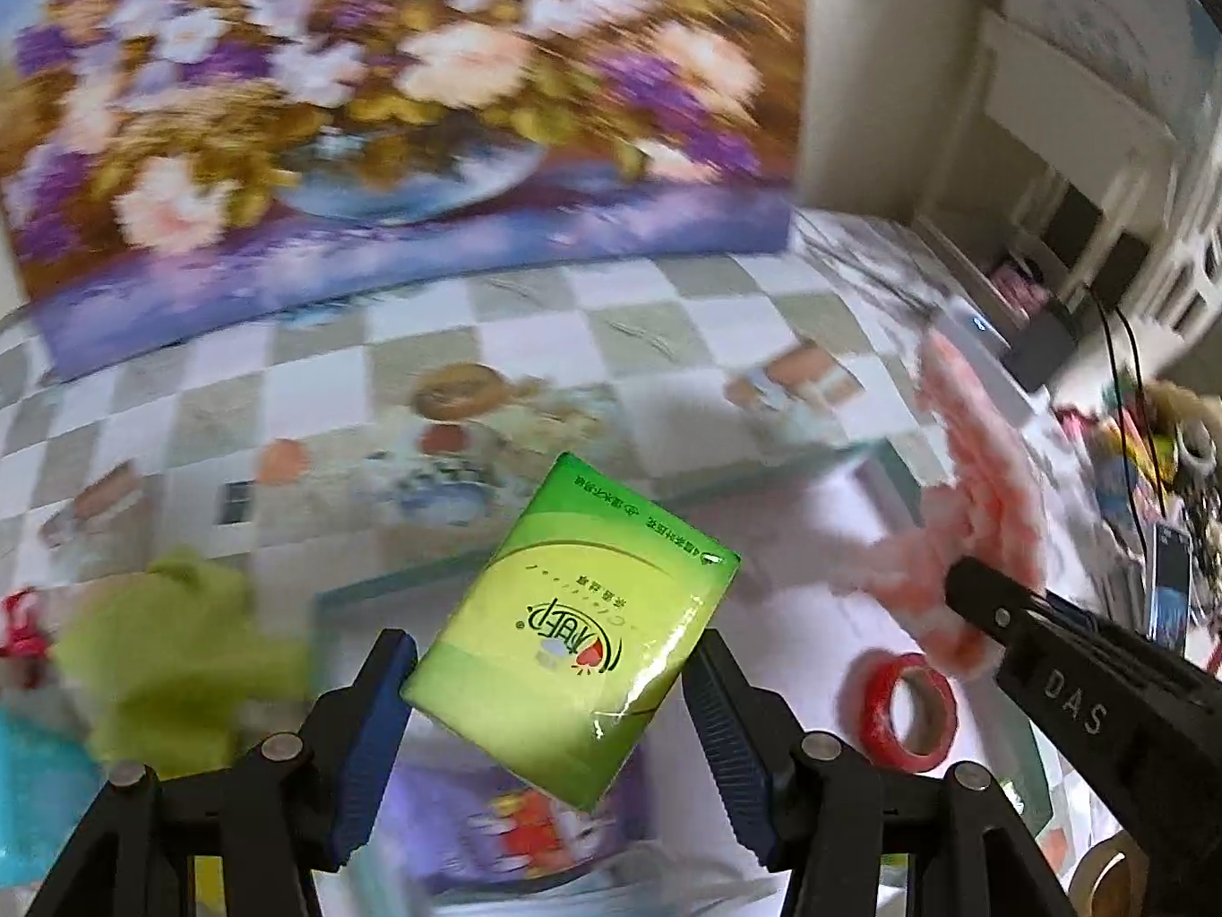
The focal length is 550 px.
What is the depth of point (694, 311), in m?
0.329
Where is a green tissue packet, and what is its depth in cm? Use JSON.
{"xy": [564, 645], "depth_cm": 10.3}
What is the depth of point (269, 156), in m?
0.255
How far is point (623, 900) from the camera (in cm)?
15.7
